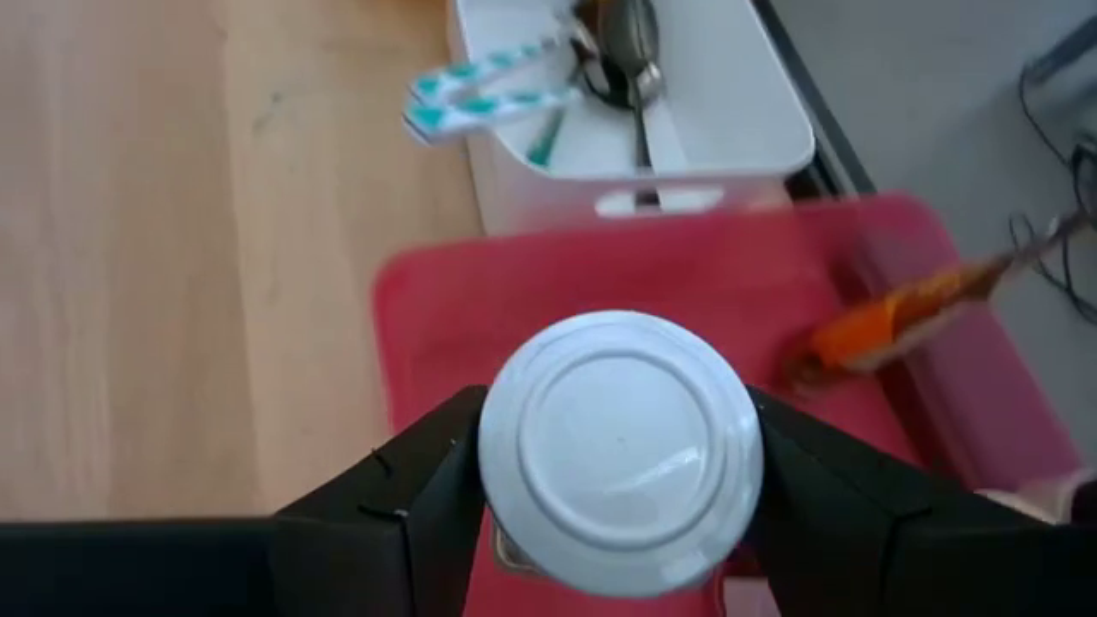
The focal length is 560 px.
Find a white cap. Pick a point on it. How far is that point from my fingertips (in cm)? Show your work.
Where the fingertips would meet: at (605, 404), depth ≈ 10.9 cm
White cap: at (516, 516), depth ≈ 7.9 cm
Ahead = object depth - fingertip depth = 7.9 - 10.9 = -3.0 cm
Right of the fingertips ≈ -1.5 cm
Down from the fingertips ≈ 1.1 cm
Total distance = √(ahead² + right² + down²) = √((-3.0)² + (-1.5)² + 1.1²) = 3.5 cm
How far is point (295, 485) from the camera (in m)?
0.212
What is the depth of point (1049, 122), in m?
1.958
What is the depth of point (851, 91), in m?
1.786
